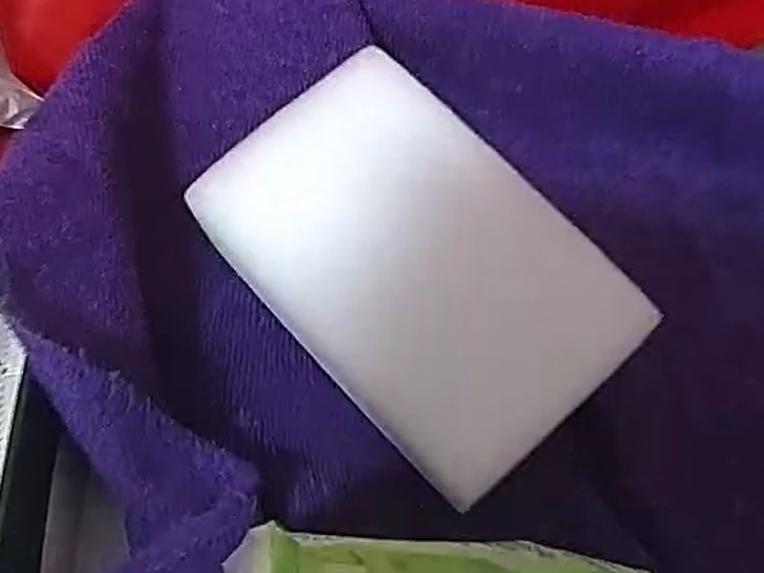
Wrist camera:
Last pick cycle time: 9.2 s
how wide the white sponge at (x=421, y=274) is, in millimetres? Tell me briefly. The white sponge at (x=421, y=274) is approximately 51 mm in width.
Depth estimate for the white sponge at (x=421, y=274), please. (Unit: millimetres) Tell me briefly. The depth of the white sponge at (x=421, y=274) is 146 mm.
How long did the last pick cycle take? The last pick cycle took 9.2 s.
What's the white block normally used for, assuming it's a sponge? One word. Cleaning
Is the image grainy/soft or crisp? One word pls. Soft
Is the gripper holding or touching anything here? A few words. No gripper is visible
